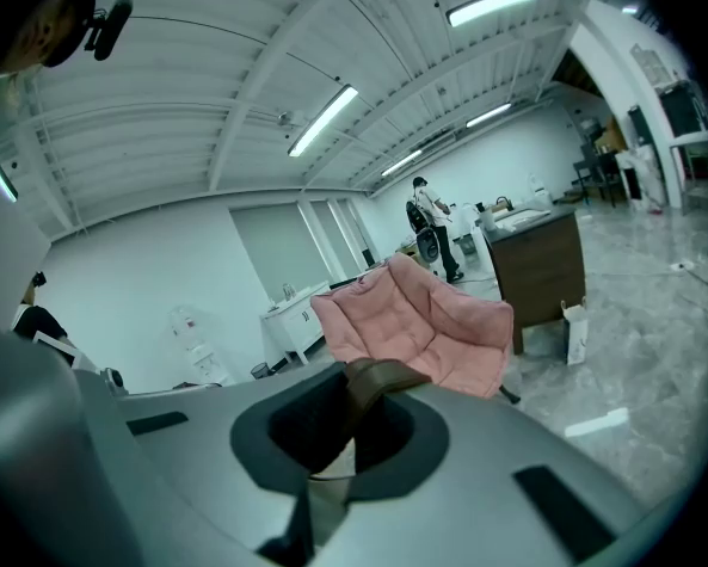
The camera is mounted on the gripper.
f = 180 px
How far from the camera would you say pixel x=290, y=246 is?
[A] 12.25 metres [B] 1.57 metres [C] 3.11 metres [D] 6.17 metres
C

Measure pixel x=318, y=356 to pixel x=252, y=303, straight line.
[A] 1.12 metres [B] 0.47 metres [C] 0.72 metres [D] 0.30 metres
A

i need the depth for pixel x=461, y=271
[A] 6.39 metres [B] 2.59 metres [C] 4.07 metres
B

Say the depth of pixel x=313, y=195.
[A] 3.74 metres [B] 20.37 metres [C] 11.58 metres [D] 6.58 metres
A

Is pixel x=318, y=356 less than 4 metres from the camera?
[A] No [B] Yes
B

I'd like the distance from the camera to pixel x=252, y=303.
[A] 2.21 metres [B] 1.27 metres
A

